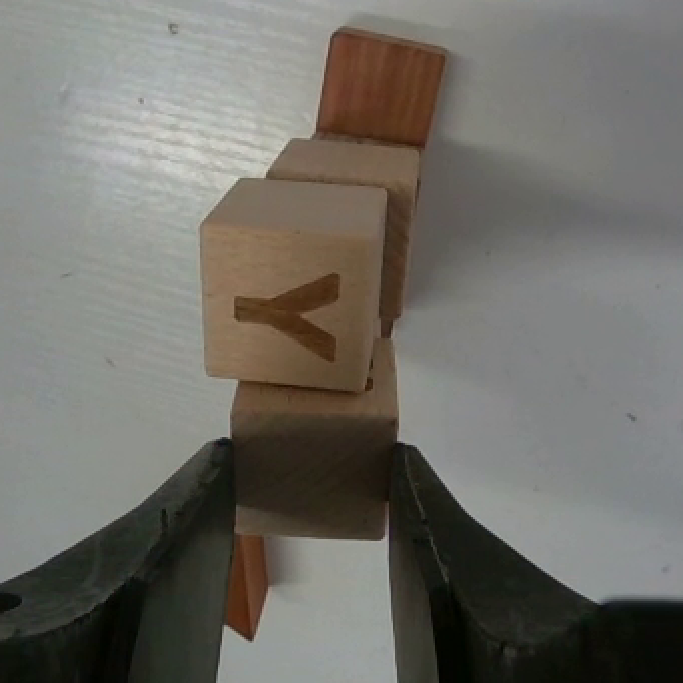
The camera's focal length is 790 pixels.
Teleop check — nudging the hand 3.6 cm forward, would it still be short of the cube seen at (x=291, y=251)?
No.

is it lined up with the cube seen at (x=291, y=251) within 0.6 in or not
No.

